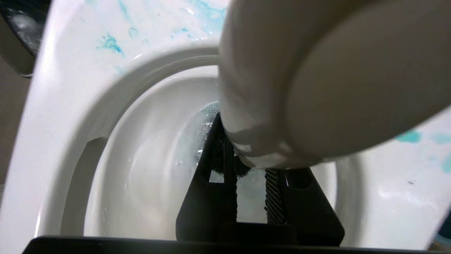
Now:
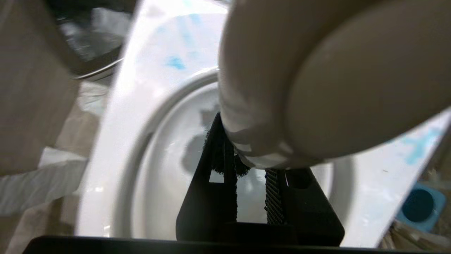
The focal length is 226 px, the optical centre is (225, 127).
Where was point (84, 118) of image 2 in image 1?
hidden
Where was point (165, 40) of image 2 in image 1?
[97, 14]
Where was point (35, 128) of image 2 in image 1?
[7, 135]
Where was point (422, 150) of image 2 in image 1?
out of view
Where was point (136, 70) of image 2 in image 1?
[62, 55]
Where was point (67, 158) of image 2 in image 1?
hidden
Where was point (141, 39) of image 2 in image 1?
[67, 14]
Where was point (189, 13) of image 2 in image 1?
out of view
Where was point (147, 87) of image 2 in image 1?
[77, 77]
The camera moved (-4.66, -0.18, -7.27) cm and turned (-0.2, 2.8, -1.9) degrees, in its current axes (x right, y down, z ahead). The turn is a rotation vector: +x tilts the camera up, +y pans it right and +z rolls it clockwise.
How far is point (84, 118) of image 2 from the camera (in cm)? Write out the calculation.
Same point in image 1: hidden, so can't triangulate
Depth by eye: about 65.4 cm
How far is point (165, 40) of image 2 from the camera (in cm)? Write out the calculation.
Same point in image 1: (97, 14)
Lens distortion: small
Corrected for the turn = (97, 14) rotated by (0.2, -2.8, 1.9) degrees = (86, 5)
Disparity in x = 86 - 165 = -79 px
Pixels from centre = 86 - 225 = -139 px
Depth = (focal length * move right - pixels from centre * move ahead) / disparity = (226 * (-4.66) - (-139) * (-7.27)) / (-79) = (-1053.16 - 1010.53) / (-79) = -2063.69 / (-79) = 26.1 cm
